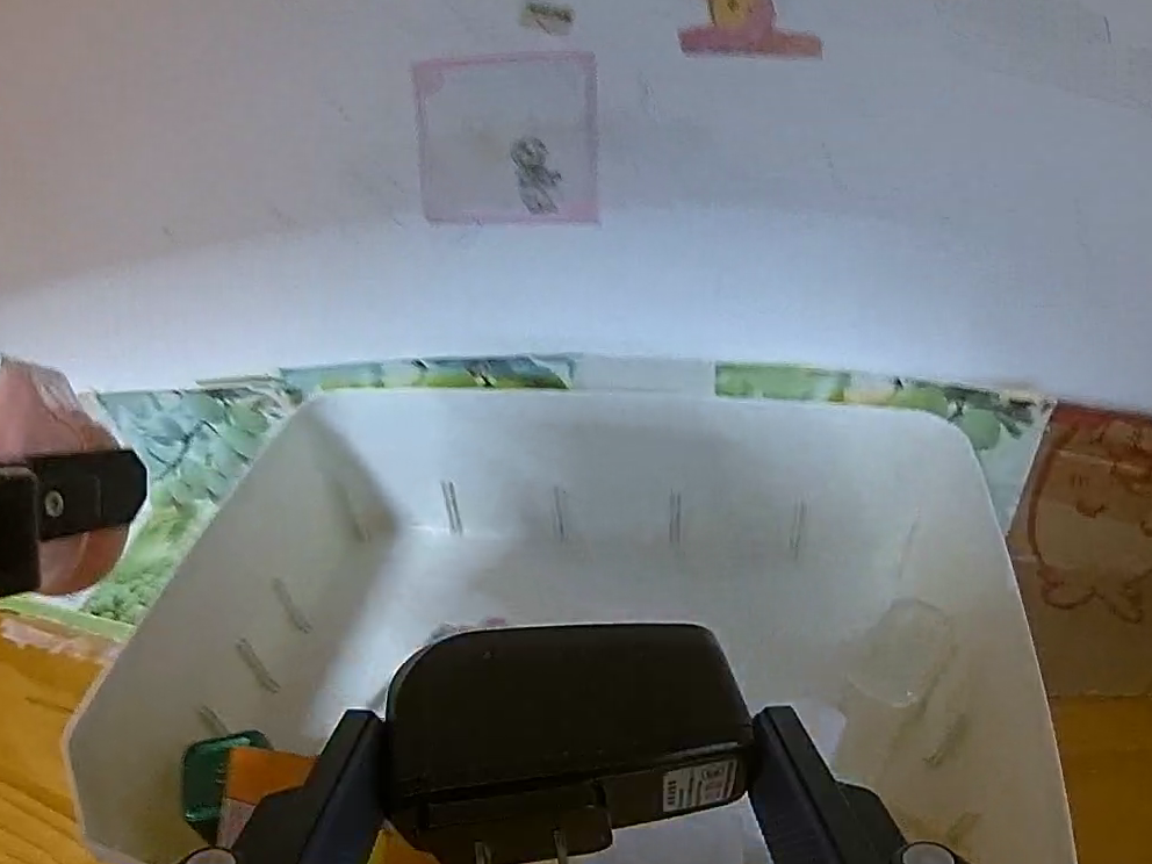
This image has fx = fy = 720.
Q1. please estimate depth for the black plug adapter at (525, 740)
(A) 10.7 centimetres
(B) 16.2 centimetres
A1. (A)

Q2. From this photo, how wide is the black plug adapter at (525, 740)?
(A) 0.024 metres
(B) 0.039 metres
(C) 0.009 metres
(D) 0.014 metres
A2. (B)

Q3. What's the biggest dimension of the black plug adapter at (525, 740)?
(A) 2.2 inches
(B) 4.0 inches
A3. (A)

